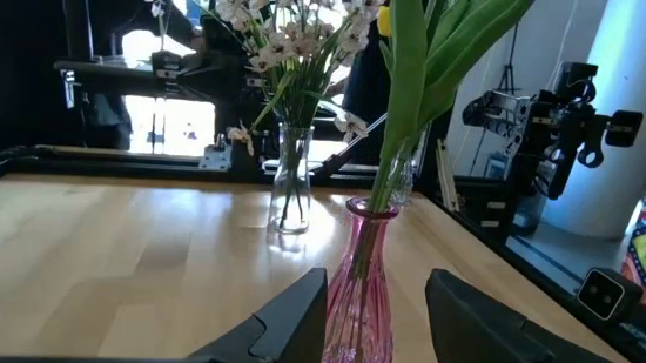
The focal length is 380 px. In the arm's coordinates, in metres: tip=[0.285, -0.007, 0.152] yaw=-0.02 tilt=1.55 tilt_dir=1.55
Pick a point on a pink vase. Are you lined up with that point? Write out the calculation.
Pink vase: pixel (359, 307)
Where the gripper would land if lowered straight down: below the image
Error right in the image ≈ 0.010 m
Error up in the image ≈ 0.128 m
Image right, in the arm's axes = (cos(yaw), sin(yaw)) = (cos(-0.02), sin(-0.02)) = (1.000, -0.020)
Image up, in the arm's axes = (-sin(yaw), cos(yaw)) = (0.020, 1.000)
Move = error right × image right + error up × image up = 0.010 × (1.000, -0.020) + 0.128 × (0.020, 1.000) = (0.013, 0.128) m
Goal = tip + move = (0.285, -0.007) + (0.013, 0.128) = (0.298, 0.121) m
Length of the move = √(0.013² + 0.128²) = 0.129 m
Lined up (within 0.02 m)? 0.129 ≥ 0.02, so no
